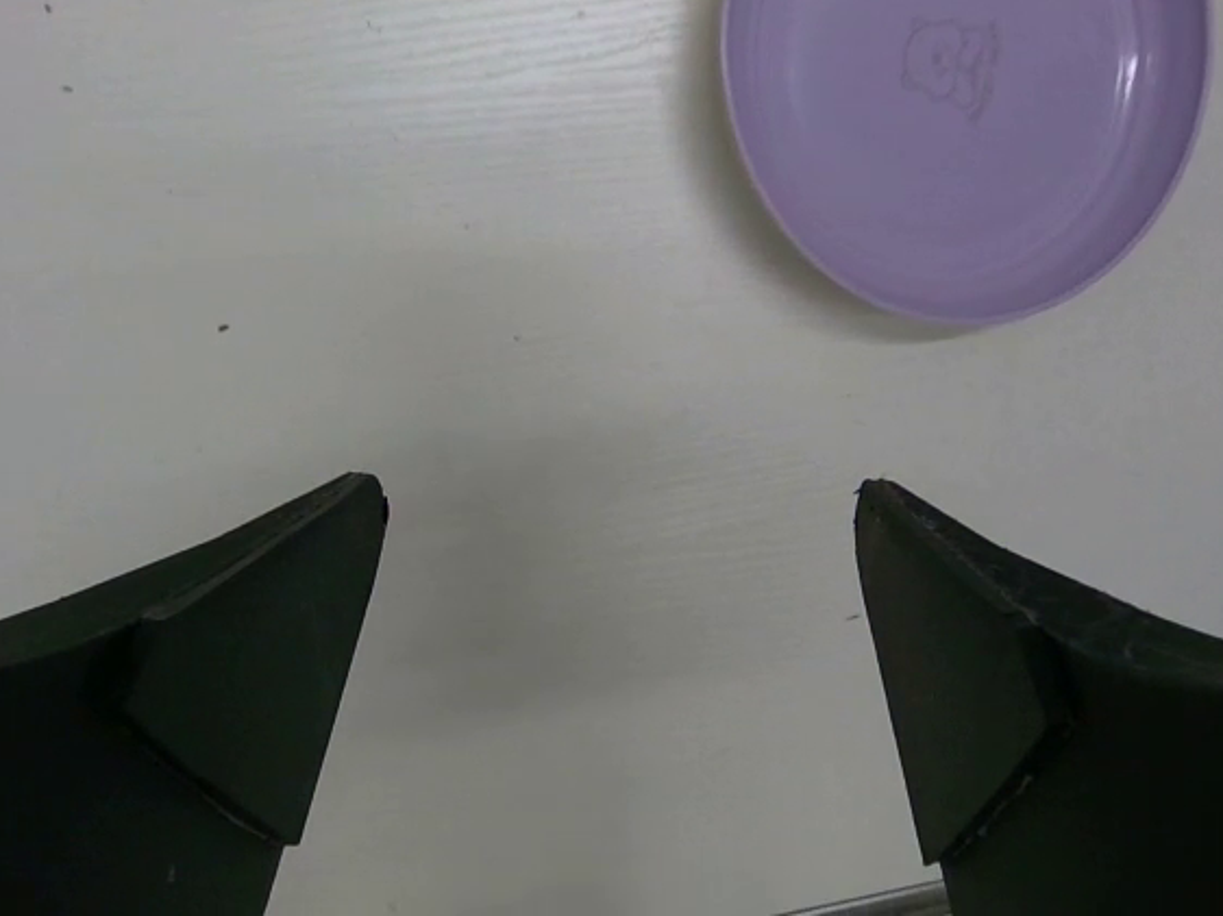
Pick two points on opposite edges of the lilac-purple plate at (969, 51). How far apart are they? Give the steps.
Actual size ~ 18.7 cm
Edges: (730, 97), (1202, 97)
Size in pixels = 1202 - 730 = 472 px
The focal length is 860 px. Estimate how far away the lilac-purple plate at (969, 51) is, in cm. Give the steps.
Depth = focal length * actual size / size in pixels = 860 * 18.7 / 472 = 34.1 cm
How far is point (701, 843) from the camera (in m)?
0.394
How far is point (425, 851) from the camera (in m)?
0.374
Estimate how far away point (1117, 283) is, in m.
0.369
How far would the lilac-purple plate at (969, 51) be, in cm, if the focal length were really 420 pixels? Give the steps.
Depth = focal length * actual size / size in pixels = 420 * 18.7 / 472 = 16.6 cm
